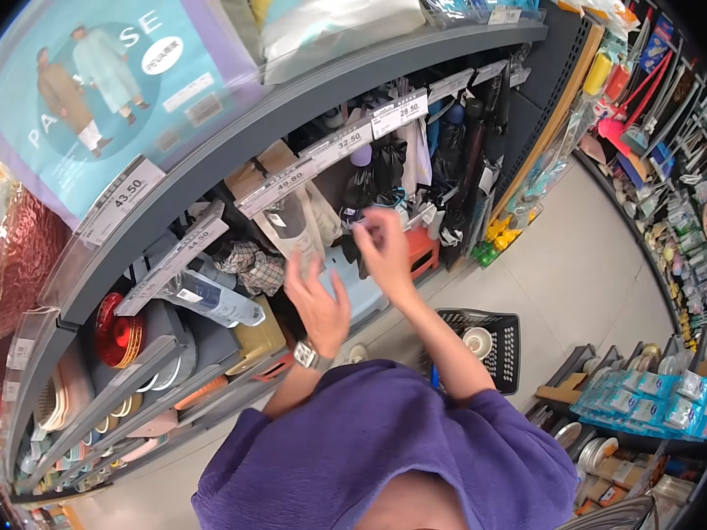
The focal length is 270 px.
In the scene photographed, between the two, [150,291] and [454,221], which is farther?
[454,221]

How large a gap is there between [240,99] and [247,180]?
178 mm

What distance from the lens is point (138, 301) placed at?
0.270 meters

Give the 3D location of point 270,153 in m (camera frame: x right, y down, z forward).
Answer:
(-0.121, -0.166, 0.365)

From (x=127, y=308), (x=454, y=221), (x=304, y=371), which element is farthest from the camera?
(x=454, y=221)

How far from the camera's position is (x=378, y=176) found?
523 millimetres

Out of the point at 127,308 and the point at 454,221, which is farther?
the point at 454,221

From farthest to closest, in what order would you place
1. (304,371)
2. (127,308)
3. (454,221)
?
(454,221)
(304,371)
(127,308)

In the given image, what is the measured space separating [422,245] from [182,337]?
0.954 m

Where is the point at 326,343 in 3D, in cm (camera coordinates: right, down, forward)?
(-4.4, 12.8, 43.0)

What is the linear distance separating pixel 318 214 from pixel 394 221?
156 mm

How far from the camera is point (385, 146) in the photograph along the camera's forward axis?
480 mm

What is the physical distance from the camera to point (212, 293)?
1.428ft

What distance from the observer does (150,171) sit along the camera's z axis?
17.0 centimetres

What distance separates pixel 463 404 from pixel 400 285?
22.4 centimetres

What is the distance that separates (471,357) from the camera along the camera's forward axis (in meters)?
0.400

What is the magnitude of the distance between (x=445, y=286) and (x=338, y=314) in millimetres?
1382

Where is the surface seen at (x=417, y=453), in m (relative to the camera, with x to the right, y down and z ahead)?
(0.063, 0.178, 0.208)

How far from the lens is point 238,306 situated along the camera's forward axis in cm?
51.2

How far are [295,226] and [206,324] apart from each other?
15.89 inches

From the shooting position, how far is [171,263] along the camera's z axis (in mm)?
274

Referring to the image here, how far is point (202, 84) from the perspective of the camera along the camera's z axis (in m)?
0.146

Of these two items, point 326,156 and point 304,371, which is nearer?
point 326,156
